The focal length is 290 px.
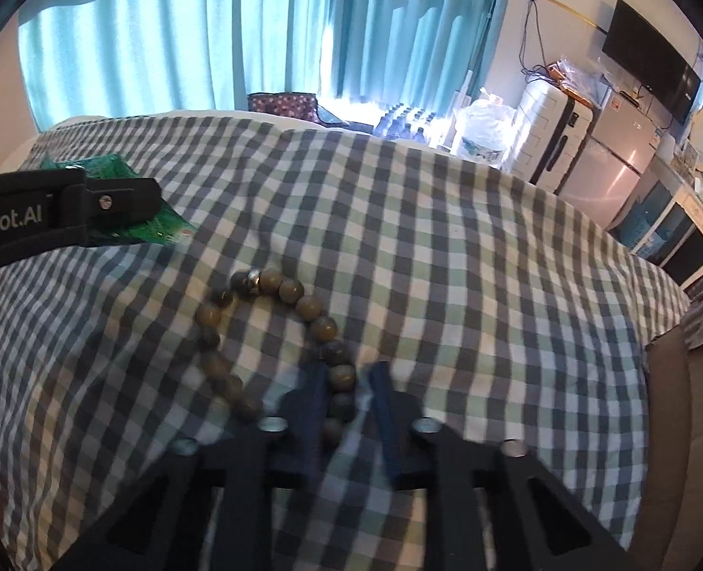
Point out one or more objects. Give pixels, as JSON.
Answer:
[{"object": "bead bracelet", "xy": [274, 341]}]

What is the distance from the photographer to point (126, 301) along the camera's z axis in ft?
0.365

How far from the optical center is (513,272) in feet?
0.466

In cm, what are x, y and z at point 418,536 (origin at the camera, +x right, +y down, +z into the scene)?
(2.5, 9.3, 7.6)

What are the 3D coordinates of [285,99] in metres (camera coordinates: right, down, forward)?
(-0.316, -0.906, 1.186)

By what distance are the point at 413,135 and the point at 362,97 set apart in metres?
0.706

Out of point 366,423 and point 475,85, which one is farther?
point 475,85

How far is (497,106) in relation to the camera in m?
1.048

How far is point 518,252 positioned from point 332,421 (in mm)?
135

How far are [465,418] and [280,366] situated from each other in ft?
0.262

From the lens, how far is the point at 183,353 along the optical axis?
0.360ft

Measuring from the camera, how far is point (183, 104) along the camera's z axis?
67.2 centimetres

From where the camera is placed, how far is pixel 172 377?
4.08 inches

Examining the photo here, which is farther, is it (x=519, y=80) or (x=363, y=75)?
(x=363, y=75)

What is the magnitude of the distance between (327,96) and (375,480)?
1.964 m

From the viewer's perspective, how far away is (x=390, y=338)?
0.123 metres

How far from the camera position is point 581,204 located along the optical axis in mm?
1134
